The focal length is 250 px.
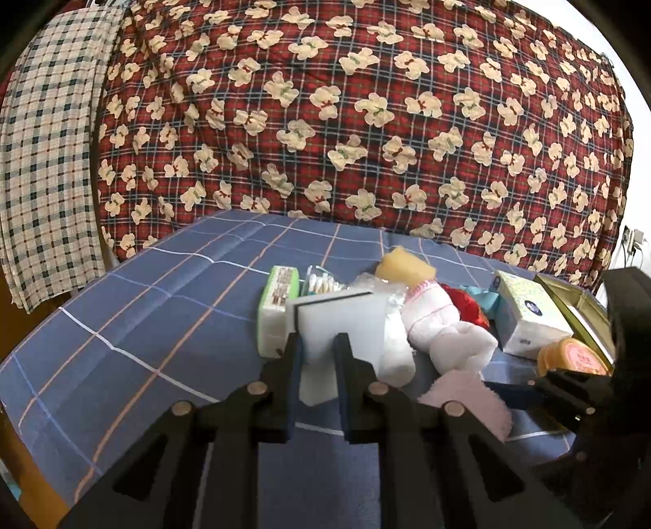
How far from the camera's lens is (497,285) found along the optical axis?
0.909 feet

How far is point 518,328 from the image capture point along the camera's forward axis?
195 millimetres

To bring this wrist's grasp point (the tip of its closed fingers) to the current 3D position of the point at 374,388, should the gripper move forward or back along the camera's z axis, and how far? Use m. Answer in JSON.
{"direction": "back", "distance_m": 0.052}

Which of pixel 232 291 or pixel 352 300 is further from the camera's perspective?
pixel 232 291

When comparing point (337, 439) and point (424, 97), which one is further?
point (424, 97)

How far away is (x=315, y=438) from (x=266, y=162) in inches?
19.76

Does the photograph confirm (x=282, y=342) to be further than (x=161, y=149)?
No

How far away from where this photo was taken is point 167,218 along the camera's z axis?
0.58 meters

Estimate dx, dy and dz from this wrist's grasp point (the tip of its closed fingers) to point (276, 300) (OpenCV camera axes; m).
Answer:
(-0.030, -0.019, 0.044)

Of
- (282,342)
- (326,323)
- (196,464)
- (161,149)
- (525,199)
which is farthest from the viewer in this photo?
(161,149)

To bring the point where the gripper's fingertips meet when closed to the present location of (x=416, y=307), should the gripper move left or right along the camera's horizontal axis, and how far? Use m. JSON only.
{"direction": "right", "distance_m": 0.088}

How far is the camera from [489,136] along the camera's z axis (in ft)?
1.21

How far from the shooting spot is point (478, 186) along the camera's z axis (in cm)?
43.3

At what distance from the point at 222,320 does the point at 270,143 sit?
39.1 centimetres

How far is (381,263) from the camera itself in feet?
0.92

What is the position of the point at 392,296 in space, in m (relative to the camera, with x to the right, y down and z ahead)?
(0.063, 0.015, 0.207)

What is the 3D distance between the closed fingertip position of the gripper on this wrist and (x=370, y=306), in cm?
3.4

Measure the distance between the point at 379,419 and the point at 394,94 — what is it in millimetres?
516

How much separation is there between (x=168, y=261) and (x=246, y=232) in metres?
0.16

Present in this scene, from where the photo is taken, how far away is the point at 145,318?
0.20 m

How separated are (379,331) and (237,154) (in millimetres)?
509

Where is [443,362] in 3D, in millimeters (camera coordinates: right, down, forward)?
(97, 65, 168)

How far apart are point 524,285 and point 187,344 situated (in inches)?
15.43

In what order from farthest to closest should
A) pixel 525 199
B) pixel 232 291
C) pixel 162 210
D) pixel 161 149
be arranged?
1. pixel 162 210
2. pixel 161 149
3. pixel 525 199
4. pixel 232 291

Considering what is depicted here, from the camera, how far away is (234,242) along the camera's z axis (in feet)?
1.23

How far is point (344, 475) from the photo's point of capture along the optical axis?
109mm

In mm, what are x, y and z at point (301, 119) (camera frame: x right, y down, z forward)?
(-33, -313, 417)
